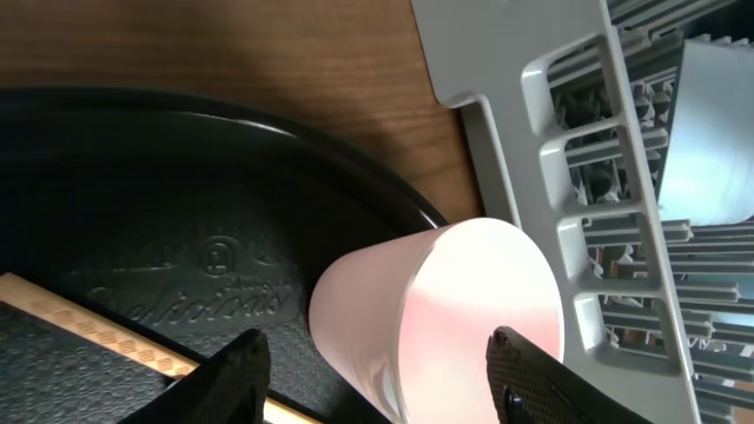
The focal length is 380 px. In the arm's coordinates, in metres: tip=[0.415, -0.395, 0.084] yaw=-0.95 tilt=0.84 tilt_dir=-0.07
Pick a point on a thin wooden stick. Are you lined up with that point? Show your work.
Thin wooden stick: at (21, 293)
Spot straight below the gripper: (264, 315)
Offset right in the picture ≈ -0.078 m
Offset up in the picture ≈ 0.010 m
Picture right, in the arm's axes = (cos(yaw), sin(yaw)) = (cos(-0.95), sin(-0.95)) = (0.582, -0.813)
Picture up, in the arm's axes = (-sin(yaw), cos(yaw)) = (0.813, 0.582)
Move = offset right × picture right + offset up × picture up = -0.078 × (0.582, -0.813) + 0.010 × (0.813, 0.582) = (-0.037, 0.069) m
New position = tip + move = (0.415, -0.395) + (-0.037, 0.069) = (0.378, -0.326) m
Length of the move = √((-0.037)² + 0.069²) = 0.078 m
Lined up (within 0.02 m)? 0.078 ≥ 0.02, so no
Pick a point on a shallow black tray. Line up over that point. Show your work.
Shallow black tray: at (186, 204)
Spot straight below the gripper: (264, 315)
Offset right in the picture ≈ -0.033 m
Offset up in the picture ≈ 0.045 m
Picture right, in the arm's axes = (cos(yaw), sin(yaw)) = (cos(-0.95), sin(-0.95)) = (0.582, -0.813)
Picture up, in the arm's axes = (-sin(yaw), cos(yaw)) = (0.813, 0.582)
Move = offset right × picture right + offset up × picture up = -0.033 × (0.582, -0.813) + 0.045 × (0.813, 0.582) = (0.017, 0.053) m
New position = tip + move = (0.415, -0.395) + (0.017, 0.053) = (0.432, -0.342) m
Length of the move = √(0.017² + 0.053²) = 0.056 m
Lined up already (within 0.02 m)? 0.056 ≥ 0.02, so no
